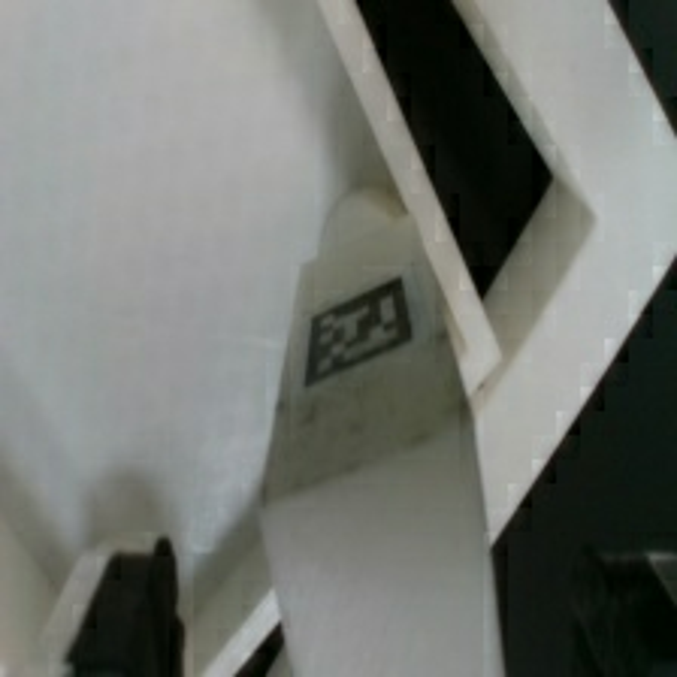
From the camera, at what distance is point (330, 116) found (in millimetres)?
144

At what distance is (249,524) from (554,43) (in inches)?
5.13

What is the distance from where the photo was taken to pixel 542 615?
182mm

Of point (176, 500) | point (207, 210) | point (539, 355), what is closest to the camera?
point (539, 355)

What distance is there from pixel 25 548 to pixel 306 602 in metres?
0.152

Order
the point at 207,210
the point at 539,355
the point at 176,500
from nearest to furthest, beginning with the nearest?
the point at 539,355
the point at 207,210
the point at 176,500

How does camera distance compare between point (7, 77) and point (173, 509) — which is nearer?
point (7, 77)

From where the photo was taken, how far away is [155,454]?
6.68 inches

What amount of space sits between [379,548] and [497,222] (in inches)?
3.62

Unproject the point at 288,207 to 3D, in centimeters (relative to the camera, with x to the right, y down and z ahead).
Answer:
(-1.7, -2.2, 15.0)

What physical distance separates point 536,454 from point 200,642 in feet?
0.397

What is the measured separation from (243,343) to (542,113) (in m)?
0.098

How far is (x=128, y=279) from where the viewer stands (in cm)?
15.6

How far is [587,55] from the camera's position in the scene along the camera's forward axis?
0.114 m

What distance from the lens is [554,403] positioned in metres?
0.132

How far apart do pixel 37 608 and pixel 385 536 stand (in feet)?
0.535

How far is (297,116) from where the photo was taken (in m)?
0.144

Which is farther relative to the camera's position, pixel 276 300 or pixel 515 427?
pixel 276 300

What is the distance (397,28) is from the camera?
138mm

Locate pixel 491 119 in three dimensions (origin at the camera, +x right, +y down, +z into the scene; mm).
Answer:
(44, -36, 142)

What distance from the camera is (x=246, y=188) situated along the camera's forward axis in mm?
149

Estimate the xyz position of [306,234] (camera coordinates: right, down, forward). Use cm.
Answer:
(-1.2, -1.8, 15.2)

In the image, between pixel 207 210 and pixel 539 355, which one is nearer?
pixel 539 355
